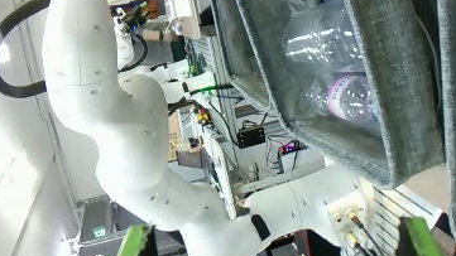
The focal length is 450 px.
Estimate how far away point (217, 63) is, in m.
2.231
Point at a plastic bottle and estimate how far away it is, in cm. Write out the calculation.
Position in the image: (321, 40)
Opposite edges: (320, 6), (324, 71)
Apparent size = √((324 - 320)² + (71 - 6)²) = 65 px
Physical size ≈ 8.3 cm
Depth = focal length × physical size / apparent size = 450 × 8.3 / 65 = 57.5 cm
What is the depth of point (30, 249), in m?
3.672
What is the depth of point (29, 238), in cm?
374.0
